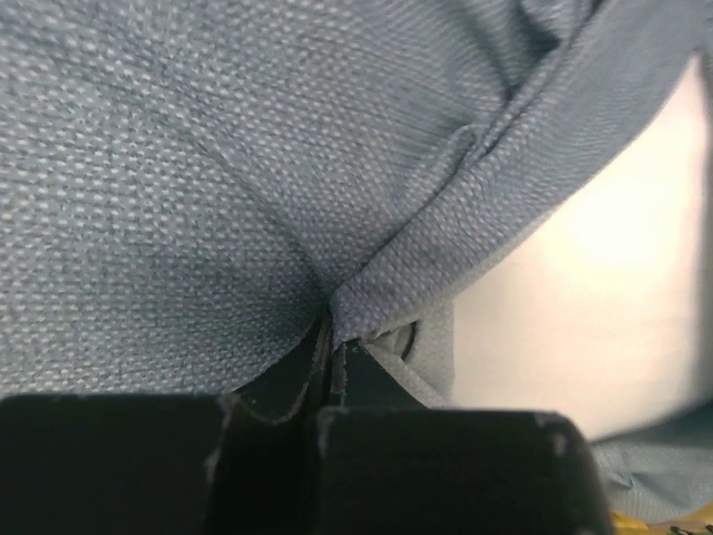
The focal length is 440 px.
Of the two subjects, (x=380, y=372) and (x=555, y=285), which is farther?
(x=555, y=285)

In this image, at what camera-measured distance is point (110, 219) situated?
0.096 metres

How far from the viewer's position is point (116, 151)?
0.095m

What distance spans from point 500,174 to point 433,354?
64 mm

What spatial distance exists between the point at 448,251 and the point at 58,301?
0.322 feet

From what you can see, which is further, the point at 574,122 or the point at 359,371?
the point at 574,122

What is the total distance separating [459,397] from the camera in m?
0.175

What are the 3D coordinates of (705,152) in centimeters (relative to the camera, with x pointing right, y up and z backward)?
(13.9, 4.7, -17.1)

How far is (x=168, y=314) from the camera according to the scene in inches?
4.31

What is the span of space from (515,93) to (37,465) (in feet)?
0.467

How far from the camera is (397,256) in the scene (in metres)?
0.124

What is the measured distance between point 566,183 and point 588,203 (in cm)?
3.7

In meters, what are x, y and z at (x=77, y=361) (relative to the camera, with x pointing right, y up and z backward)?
(-0.065, -0.021, -0.102)

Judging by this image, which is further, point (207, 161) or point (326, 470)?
point (207, 161)

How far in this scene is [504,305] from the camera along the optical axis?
17.0 cm

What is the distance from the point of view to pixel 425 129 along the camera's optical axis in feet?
0.398

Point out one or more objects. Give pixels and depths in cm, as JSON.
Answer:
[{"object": "bare white pillow", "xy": [591, 301], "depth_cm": 17.7}]

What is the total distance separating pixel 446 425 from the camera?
3.3cm
